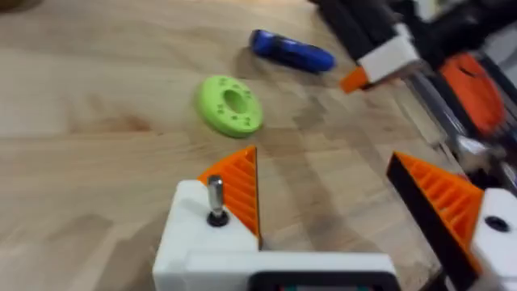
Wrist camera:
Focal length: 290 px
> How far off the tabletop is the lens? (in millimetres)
The camera is at 256 mm.
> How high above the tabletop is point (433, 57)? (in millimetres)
Its height is 200 mm.
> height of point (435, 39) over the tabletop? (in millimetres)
It's 213 mm up.
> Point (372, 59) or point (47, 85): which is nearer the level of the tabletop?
It's point (47, 85).
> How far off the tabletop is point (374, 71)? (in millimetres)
Its height is 141 mm.
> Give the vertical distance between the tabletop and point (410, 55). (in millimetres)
It's 187 mm up.
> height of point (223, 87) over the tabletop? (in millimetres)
Its height is 21 mm.
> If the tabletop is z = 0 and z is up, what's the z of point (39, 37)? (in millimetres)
Its height is 0 mm.
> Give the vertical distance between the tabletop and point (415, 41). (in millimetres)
Its height is 197 mm.
